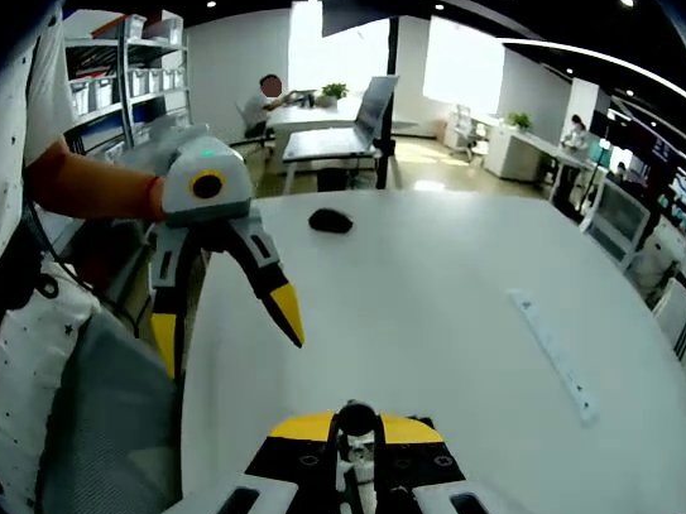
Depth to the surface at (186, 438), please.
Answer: Approximately 235 mm.
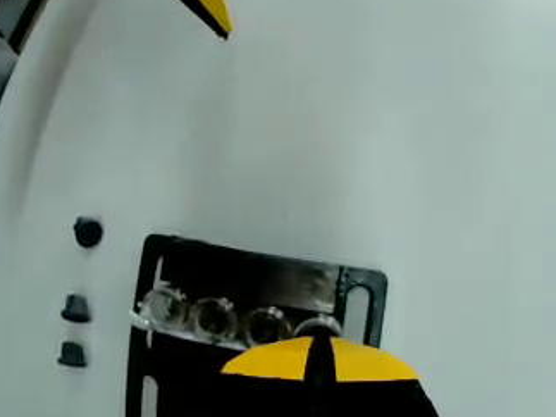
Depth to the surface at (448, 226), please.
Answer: Approximately 193 mm.
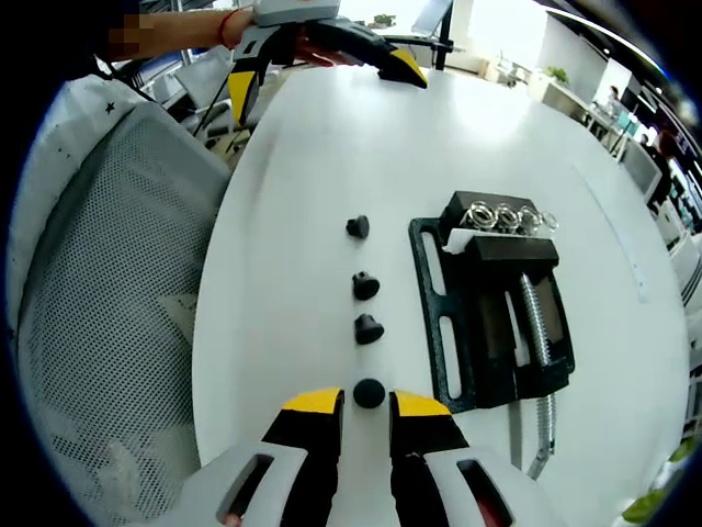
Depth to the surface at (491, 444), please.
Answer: Approximately 116 mm.
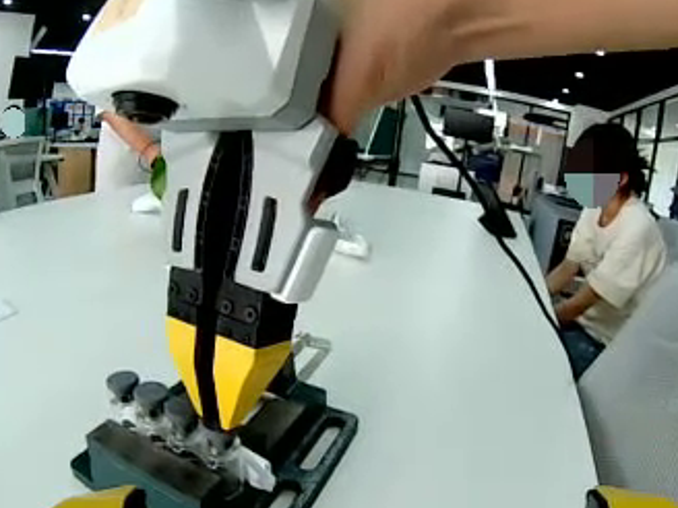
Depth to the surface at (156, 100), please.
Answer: Approximately 118 mm.
